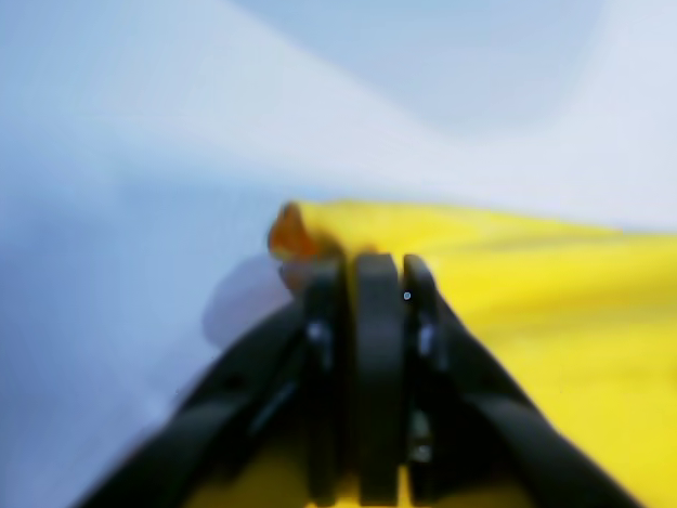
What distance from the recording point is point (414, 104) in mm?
224

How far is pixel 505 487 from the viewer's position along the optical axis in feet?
0.223

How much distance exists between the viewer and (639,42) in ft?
0.782

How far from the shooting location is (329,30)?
0.236 metres

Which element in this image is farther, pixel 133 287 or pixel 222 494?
pixel 133 287

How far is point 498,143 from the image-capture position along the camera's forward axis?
21.9cm

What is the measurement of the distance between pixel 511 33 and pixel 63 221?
0.595ft

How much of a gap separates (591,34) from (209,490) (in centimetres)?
23.8

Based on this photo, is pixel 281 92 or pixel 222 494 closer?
pixel 222 494

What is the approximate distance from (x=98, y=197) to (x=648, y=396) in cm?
19.0

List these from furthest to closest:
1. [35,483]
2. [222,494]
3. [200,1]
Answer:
[200,1] > [35,483] > [222,494]

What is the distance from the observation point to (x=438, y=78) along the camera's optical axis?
22.9 cm

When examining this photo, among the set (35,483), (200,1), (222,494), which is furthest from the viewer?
(200,1)

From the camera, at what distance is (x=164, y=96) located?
0.223m

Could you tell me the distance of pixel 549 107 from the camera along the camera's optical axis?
22.5cm

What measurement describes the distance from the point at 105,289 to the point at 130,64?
8.9 cm

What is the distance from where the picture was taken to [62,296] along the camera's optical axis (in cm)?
19.2

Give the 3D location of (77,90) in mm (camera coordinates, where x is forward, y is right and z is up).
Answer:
(223, -94, 59)

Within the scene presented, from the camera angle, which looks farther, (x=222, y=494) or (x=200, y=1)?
(x=200, y=1)

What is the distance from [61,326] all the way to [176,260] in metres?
0.041

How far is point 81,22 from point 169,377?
144mm

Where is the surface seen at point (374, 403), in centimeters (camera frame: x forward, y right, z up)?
(9.1, 0.6, -2.4)

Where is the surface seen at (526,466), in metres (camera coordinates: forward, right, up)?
(0.066, 0.022, -0.025)
